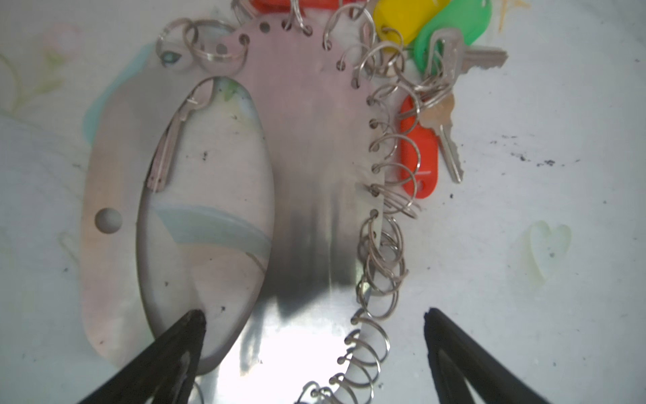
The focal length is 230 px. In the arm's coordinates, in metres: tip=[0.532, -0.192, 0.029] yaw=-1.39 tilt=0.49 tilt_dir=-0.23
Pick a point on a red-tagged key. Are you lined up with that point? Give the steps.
Red-tagged key: at (422, 135)
Going straight down, the gripper lands at: (307, 310)
Gap right in the picture ≈ 0.057 m
Gap up in the picture ≈ 0.077 m
Picture right, in the arm's axes = (cos(yaw), sin(yaw)) = (cos(-1.39), sin(-1.39)) = (0.180, -0.984)
Picture up, in the arm's axes = (-sin(yaw), cos(yaw)) = (0.984, 0.180)
Move = gap right × picture right + gap up × picture up = 0.057 × (0.180, -0.984) + 0.077 × (0.984, 0.180) = (0.086, -0.042) m
New position = tip + move = (0.532, -0.192) + (0.086, -0.042) = (0.618, -0.234) m
Length of the move = √(0.086² + (-0.042)²) = 0.096 m
Lined up (within 0.02 m)? 0.096 ≥ 0.02, so no
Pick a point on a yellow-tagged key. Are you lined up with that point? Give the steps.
Yellow-tagged key: at (404, 15)
Going straight down, the gripper lands at: (307, 310)
Gap right in the picture ≈ 0.043 m
Gap up in the picture ≈ 0.126 m
Picture right, in the arm's axes = (cos(yaw), sin(yaw)) = (cos(-1.39), sin(-1.39)) = (0.180, -0.984)
Picture up, in the arm's axes = (-sin(yaw), cos(yaw)) = (0.984, 0.180)
Move = gap right × picture right + gap up × picture up = 0.043 × (0.180, -0.984) + 0.126 × (0.984, 0.180) = (0.132, -0.020) m
New position = tip + move = (0.532, -0.192) + (0.132, -0.020) = (0.664, -0.212) m
Length of the move = √(0.132² + (-0.020)²) = 0.134 m
Lined up (within 0.02 m)? 0.134 ≥ 0.02, so no
